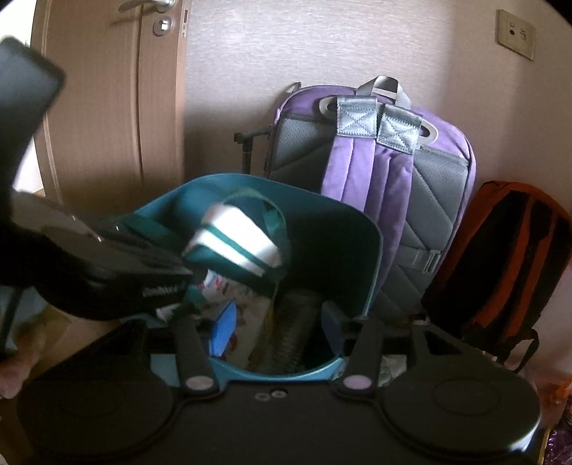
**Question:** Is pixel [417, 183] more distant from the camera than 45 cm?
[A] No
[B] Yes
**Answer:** A

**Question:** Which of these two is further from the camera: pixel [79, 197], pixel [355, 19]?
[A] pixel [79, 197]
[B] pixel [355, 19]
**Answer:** A

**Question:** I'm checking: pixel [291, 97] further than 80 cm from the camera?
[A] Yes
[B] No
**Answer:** B

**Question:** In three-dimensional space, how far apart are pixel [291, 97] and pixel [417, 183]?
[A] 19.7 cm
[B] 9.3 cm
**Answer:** A

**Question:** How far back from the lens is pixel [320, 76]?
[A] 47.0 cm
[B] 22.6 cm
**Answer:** A

